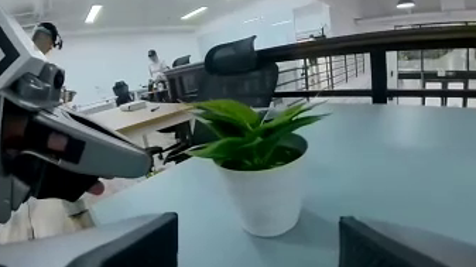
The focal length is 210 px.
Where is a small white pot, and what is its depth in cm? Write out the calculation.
Location: (267, 199)
Endpoints: (234, 205), (302, 180)
Apparent size = √((302 - 234)² + (205 - 180)²) = 72 px
True size ≈ 7.4 cm
Depth = focal length × true size / apparent size = 210 × 7.4 / 72 = 21.6 cm
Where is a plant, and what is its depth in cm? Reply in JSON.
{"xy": [252, 141], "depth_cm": 20.1}
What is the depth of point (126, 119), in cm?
115.0
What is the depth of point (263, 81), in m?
0.90
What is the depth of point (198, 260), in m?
0.20
